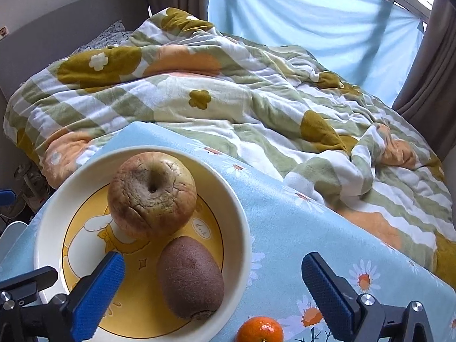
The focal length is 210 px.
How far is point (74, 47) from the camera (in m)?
0.728
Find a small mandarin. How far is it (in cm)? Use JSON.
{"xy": [259, 337], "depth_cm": 12.4}
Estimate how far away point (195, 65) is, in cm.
62.5
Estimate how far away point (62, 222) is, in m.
0.178
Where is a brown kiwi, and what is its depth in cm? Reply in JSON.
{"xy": [191, 282], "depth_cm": 13.3}
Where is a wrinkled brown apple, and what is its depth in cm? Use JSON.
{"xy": [151, 195], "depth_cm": 14.7}
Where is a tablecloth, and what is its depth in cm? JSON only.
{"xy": [296, 231], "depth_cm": 20.1}
